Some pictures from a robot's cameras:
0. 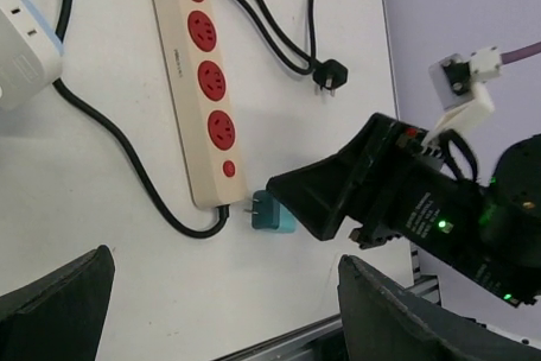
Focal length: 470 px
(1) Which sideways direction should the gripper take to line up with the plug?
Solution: Right.
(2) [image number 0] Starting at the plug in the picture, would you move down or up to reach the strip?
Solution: Up.
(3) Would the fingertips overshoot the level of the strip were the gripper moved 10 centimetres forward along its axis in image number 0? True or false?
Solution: False.
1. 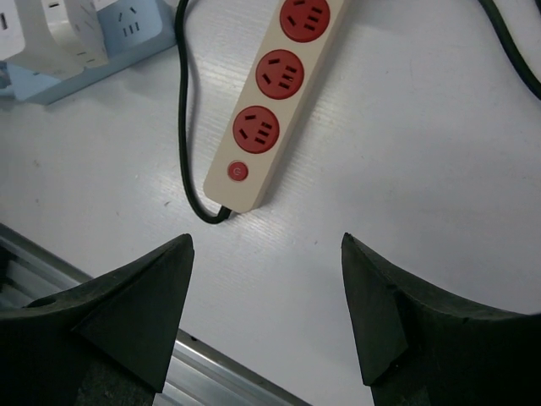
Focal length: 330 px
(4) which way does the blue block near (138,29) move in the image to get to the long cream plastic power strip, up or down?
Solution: Down.
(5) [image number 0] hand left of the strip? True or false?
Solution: False.
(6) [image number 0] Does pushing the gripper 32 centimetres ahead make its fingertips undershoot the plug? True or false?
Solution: False.
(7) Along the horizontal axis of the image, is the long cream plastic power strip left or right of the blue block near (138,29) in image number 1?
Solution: Right.
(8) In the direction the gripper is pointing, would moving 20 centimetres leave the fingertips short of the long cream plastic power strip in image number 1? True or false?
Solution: False.
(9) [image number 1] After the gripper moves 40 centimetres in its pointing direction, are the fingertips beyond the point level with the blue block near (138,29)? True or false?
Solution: True.
